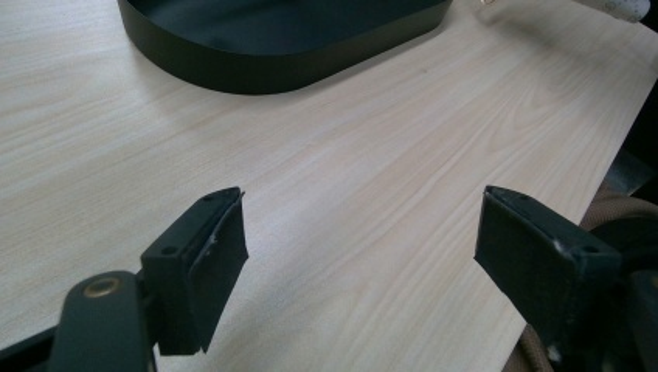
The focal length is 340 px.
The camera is 6 inches above the table.
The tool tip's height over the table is 2 inches.
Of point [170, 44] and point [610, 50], point [610, 50] is lower.
